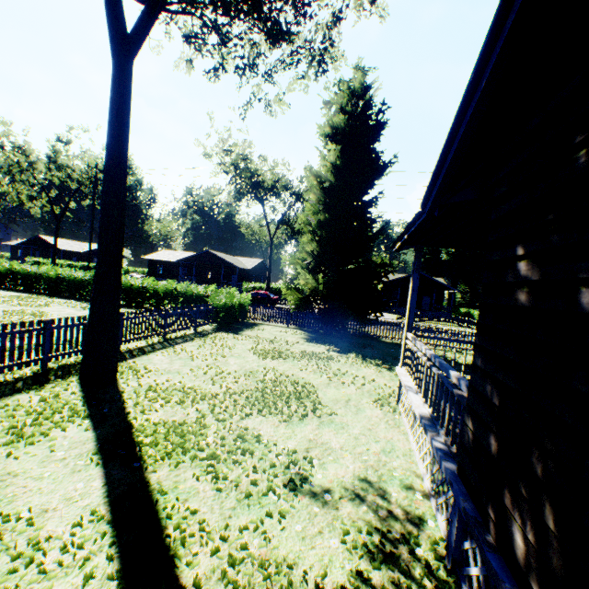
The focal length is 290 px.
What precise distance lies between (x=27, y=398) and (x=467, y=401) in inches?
328

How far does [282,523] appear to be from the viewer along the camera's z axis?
12.5 feet

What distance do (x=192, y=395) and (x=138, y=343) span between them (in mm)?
5638

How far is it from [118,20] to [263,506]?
1137cm

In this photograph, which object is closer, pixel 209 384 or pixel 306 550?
pixel 306 550

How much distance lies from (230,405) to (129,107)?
8020 mm

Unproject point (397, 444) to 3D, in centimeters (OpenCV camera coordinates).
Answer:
(213, 311, 612)

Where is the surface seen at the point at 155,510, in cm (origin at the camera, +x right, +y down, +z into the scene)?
(-173, 270, 369)

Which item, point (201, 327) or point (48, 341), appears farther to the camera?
point (201, 327)

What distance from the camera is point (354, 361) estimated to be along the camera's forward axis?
12750 mm

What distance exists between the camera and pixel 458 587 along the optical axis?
320 centimetres

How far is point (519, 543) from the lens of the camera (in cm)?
220

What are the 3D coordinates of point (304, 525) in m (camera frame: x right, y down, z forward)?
(0.12, 2.98, 3.81)

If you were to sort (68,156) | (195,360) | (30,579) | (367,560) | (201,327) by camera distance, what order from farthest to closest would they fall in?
(68,156) > (201,327) > (195,360) > (367,560) > (30,579)

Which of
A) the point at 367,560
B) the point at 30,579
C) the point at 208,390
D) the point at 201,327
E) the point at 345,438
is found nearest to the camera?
the point at 30,579

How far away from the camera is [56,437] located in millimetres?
4977

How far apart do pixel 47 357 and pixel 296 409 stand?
22.4 feet

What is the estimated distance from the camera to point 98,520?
3.51m

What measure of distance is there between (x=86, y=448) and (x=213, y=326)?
12.4 meters

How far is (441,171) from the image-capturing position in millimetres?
3807

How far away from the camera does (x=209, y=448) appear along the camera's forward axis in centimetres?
523

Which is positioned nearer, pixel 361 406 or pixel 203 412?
pixel 203 412

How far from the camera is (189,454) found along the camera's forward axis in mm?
5012
